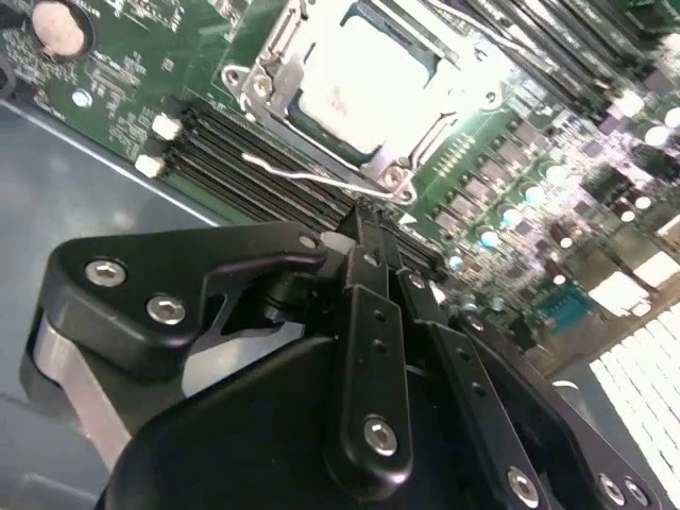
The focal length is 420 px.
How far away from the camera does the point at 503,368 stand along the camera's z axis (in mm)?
103

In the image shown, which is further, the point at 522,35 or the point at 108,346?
the point at 522,35

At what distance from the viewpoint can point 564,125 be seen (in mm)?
182

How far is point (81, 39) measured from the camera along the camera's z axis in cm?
16.8

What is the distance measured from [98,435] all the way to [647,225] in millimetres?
229

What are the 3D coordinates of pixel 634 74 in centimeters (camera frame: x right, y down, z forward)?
(11.4, -6.9, 16.0)

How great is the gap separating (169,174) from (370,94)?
3.88 inches

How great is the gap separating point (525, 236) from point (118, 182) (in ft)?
0.650

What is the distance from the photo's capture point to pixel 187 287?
0.251 feet

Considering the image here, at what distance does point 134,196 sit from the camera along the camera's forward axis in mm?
197

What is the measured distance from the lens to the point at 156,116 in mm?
189

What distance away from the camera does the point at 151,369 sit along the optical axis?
6.7cm

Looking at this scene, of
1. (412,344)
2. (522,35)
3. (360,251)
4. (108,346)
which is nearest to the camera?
(108,346)

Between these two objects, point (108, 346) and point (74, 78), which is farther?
point (74, 78)

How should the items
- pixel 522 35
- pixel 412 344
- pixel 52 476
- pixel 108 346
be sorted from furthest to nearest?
pixel 52 476 → pixel 522 35 → pixel 412 344 → pixel 108 346

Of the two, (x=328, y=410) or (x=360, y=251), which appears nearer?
(x=328, y=410)

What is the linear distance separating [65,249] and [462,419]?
2.93 inches

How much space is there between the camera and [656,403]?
0.171m

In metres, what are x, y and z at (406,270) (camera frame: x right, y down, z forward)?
(0.021, 0.005, 0.131)

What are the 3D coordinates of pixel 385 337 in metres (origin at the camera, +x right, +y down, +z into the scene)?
(0.010, 0.017, 0.086)

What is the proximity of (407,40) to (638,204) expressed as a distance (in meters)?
0.126

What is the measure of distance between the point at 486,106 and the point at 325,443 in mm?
161

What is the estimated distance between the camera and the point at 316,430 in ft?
0.217
